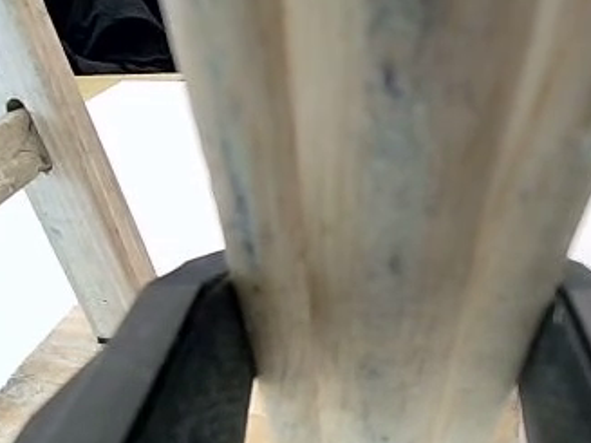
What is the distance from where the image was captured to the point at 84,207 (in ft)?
0.672

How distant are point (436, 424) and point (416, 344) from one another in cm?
2.0

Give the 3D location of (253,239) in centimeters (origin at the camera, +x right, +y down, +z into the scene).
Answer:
(-0.5, 0.2, 7.0)

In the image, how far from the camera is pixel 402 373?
0.078 meters

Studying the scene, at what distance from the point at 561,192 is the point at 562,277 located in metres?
0.018

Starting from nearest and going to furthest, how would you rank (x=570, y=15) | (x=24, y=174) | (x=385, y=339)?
(x=570, y=15), (x=385, y=339), (x=24, y=174)

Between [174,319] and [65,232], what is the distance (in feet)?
0.523

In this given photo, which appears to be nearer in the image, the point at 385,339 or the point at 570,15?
the point at 570,15

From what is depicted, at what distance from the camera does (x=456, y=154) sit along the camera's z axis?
54 mm

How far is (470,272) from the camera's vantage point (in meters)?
0.064

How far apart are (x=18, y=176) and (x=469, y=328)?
158 millimetres

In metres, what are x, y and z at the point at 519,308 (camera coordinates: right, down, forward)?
(0.029, 0.011, 0.069)

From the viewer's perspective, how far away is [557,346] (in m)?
0.067

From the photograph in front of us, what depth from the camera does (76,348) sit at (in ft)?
0.909

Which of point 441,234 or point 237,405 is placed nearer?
point 441,234

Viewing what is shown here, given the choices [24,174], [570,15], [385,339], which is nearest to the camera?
[570,15]

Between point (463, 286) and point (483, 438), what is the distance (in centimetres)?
3.8

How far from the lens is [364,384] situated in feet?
0.268

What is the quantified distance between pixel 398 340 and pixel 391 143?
0.031 meters

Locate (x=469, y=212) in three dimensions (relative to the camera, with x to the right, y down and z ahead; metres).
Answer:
(0.019, -0.001, 0.059)

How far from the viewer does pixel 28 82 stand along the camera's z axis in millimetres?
178

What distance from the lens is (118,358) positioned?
2.65 inches
